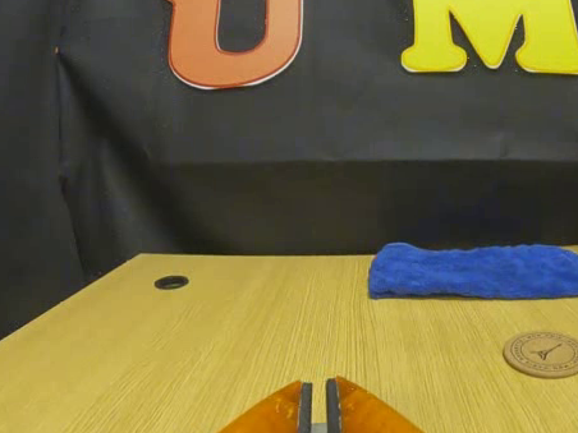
How much distance separates the camera from the wooden table at <110, 387>?
Answer: 326mm
Find the distance between the folded blue cloth at <482, 270> and the wooden table at <110, 387>.
Answer: 483mm
Is the folded blue cloth at <482, 270> more remote from the camera than the round coaster at <545, 354>?
Answer: yep
Let me know how far beyond point <576, 353> point <27, 33> sits along the viewing direction.
Answer: 359mm
Let me know the depth of point <406, 40>.
Answer: 602mm
Does point <289, 345> appear deeper in the image than point <298, 84>?
Answer: nope
